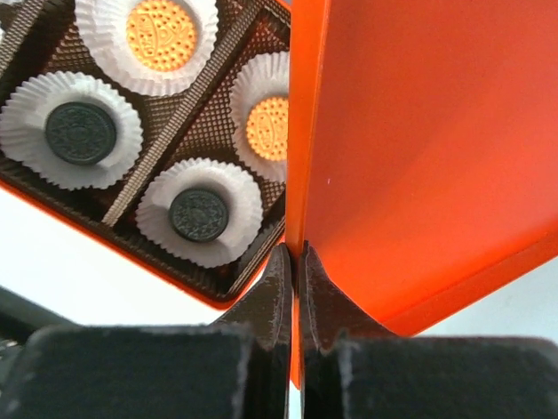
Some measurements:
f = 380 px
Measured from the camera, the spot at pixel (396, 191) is 16 cm away.
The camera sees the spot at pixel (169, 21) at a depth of 27 cm.
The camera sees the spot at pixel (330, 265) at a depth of 16 cm.
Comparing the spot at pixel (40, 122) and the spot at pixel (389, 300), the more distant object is the spot at pixel (40, 122).
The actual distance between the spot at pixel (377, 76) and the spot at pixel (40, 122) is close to 26 cm.
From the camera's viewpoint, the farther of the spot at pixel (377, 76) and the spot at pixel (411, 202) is the spot at pixel (411, 202).
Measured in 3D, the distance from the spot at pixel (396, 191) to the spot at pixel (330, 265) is 4 cm.
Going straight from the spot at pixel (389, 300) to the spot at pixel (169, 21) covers 24 cm.
